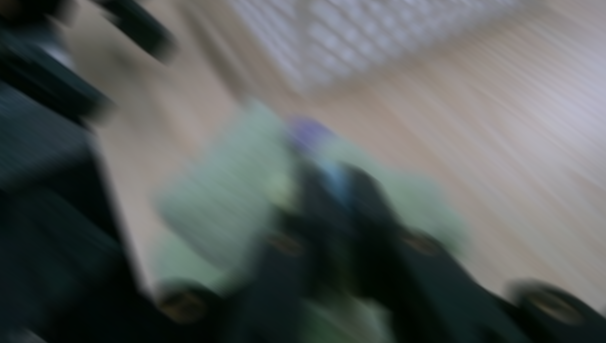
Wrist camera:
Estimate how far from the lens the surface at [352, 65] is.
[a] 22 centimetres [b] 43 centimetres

a

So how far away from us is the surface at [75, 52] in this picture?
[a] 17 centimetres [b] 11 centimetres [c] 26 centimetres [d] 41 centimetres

c

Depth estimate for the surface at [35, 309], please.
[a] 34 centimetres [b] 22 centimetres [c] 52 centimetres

b

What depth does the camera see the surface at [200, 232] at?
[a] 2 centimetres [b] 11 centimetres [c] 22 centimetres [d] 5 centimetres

b

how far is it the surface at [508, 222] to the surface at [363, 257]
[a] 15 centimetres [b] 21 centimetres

a

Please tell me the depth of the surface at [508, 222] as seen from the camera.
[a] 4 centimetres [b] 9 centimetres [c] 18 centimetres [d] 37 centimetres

c

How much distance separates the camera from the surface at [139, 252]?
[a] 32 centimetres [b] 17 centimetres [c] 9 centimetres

b

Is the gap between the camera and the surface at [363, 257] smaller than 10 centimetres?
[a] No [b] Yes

b

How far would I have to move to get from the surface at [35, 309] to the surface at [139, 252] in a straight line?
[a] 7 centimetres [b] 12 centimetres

b

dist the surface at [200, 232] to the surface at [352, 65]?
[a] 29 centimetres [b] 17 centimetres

b

